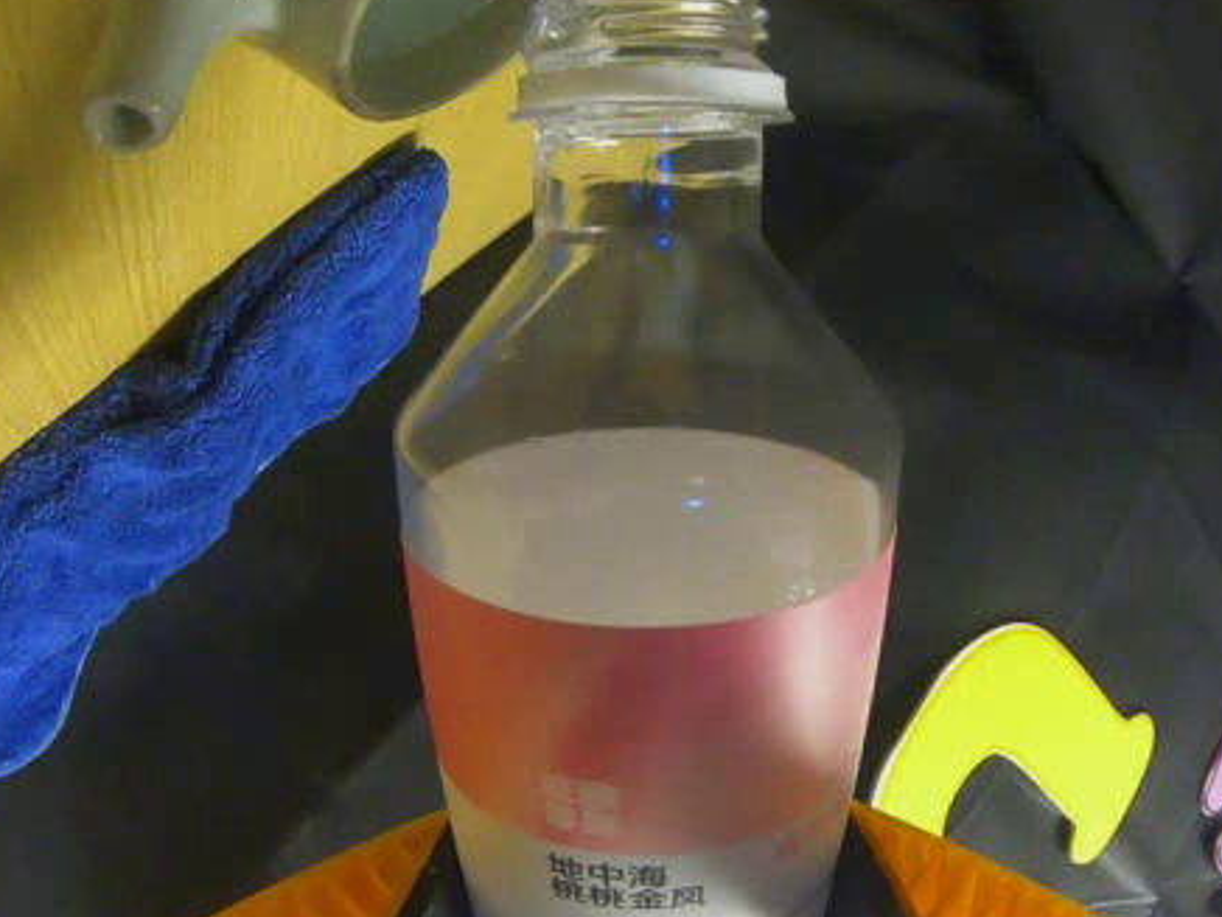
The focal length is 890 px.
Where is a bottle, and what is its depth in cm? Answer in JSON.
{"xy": [643, 424], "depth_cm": 8.1}
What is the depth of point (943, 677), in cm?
61.5
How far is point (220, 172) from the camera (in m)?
0.219
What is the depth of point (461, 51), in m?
0.123
